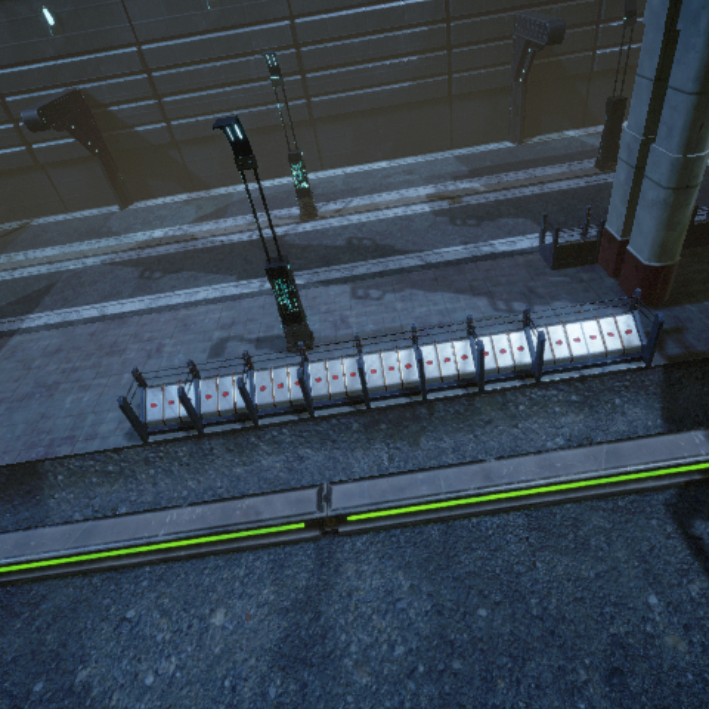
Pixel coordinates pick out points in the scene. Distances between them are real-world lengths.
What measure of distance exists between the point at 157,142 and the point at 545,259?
16.8 meters

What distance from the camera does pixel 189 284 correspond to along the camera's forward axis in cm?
1523

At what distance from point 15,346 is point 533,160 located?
760 inches

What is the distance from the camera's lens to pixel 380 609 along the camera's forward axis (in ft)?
27.1

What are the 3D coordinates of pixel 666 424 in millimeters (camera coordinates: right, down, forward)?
(6440, 1409, 9633)

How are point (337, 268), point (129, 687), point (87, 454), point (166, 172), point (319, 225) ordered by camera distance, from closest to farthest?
1. point (129, 687)
2. point (87, 454)
3. point (337, 268)
4. point (319, 225)
5. point (166, 172)

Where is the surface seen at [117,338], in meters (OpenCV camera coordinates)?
(-6.64, -0.50, 13.56)

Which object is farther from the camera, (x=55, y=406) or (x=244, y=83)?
(x=244, y=83)

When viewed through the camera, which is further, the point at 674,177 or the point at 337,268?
the point at 337,268

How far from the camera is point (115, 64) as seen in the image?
58.8 feet

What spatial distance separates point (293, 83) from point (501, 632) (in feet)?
63.9

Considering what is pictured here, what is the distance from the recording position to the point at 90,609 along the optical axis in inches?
360

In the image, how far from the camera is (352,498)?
903 centimetres

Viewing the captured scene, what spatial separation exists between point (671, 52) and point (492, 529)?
31.9ft

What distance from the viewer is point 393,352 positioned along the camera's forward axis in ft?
33.5

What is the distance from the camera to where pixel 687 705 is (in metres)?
6.68

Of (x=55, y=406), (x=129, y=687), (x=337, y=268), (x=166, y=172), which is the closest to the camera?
(x=129, y=687)

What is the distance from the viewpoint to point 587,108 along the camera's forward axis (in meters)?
19.8

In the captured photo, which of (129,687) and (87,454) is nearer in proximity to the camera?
(129,687)

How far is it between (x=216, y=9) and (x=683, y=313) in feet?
61.3

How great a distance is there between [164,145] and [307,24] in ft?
26.0

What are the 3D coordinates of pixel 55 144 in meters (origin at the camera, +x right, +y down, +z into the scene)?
(-12.61, -8.97, 19.81)

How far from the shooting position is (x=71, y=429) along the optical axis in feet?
36.5
